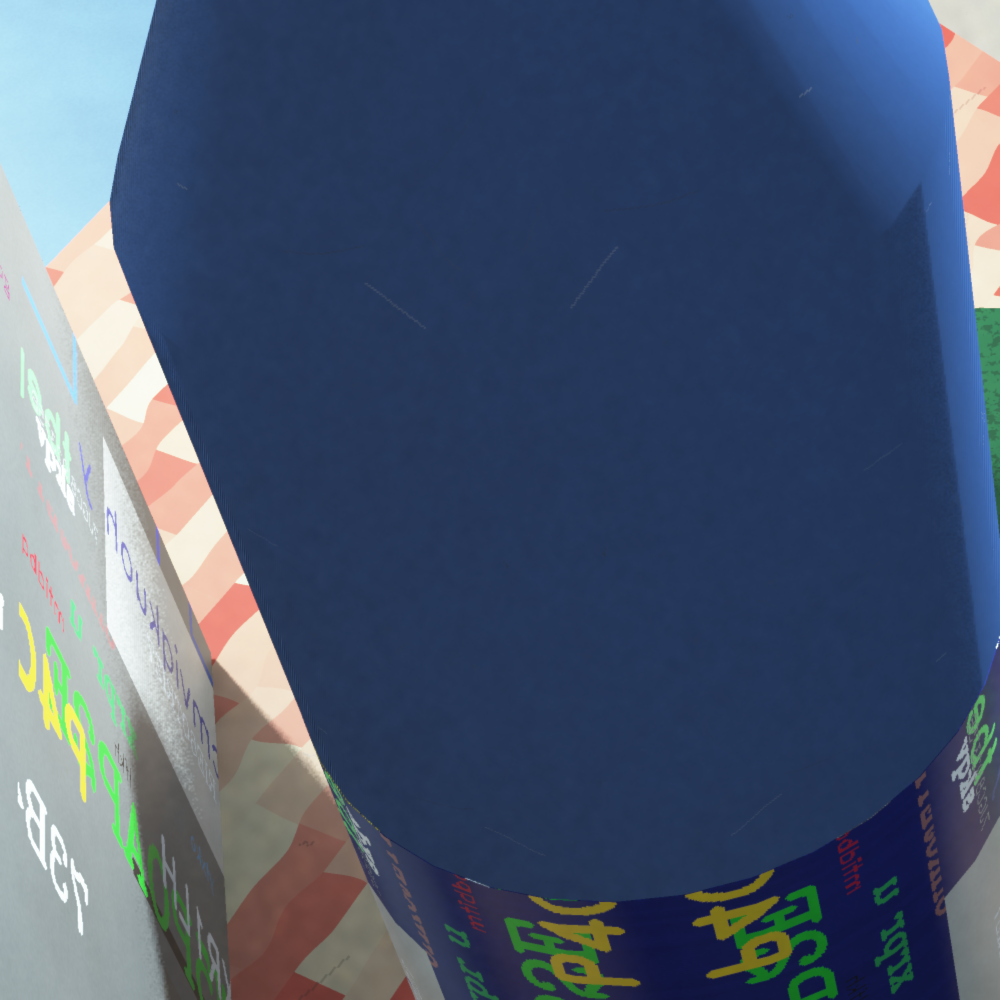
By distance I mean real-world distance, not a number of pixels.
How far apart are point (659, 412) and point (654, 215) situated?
1.9 cm

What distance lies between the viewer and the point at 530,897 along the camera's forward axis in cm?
31.4

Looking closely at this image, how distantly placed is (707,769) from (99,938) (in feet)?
0.494

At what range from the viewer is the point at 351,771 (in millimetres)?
318

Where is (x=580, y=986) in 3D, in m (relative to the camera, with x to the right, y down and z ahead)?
(0.009, 0.057, 0.325)

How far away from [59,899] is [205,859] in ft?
0.369

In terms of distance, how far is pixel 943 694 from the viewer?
0.311 metres

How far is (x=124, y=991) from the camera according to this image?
42.3 centimetres

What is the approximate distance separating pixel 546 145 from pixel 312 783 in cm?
30.3

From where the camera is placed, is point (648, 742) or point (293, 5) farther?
point (648, 742)

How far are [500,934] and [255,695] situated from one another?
0.236 metres

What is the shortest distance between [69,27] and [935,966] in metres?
0.465

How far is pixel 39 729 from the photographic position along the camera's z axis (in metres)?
0.408

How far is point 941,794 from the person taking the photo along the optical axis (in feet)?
1.051

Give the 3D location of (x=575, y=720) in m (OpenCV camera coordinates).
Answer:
(0.008, 0.023, 0.287)

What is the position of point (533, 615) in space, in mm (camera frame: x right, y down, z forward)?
(3, 12, 276)

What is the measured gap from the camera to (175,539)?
58.9cm

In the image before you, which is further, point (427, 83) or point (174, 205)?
point (174, 205)

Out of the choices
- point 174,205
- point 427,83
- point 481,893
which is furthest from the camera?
point 481,893

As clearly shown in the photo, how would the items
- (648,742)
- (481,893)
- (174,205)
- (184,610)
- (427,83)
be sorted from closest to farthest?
(427,83)
(174,205)
(648,742)
(481,893)
(184,610)

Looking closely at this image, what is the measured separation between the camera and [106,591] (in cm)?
47.6

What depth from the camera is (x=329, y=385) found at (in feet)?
0.852
